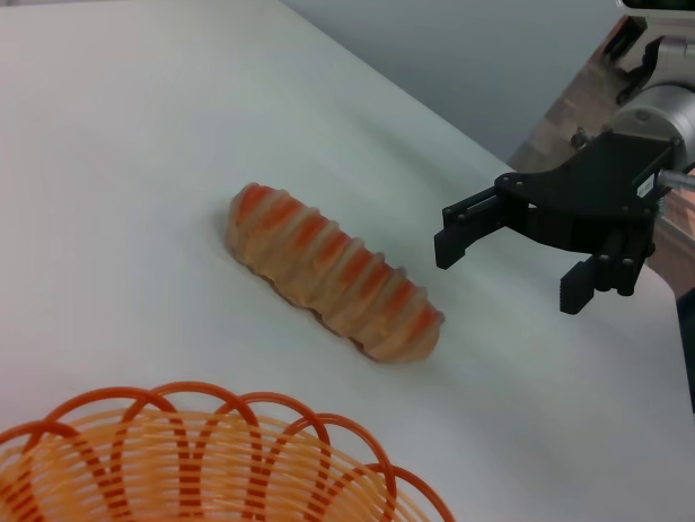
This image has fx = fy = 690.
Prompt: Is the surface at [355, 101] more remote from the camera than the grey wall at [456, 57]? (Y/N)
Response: N

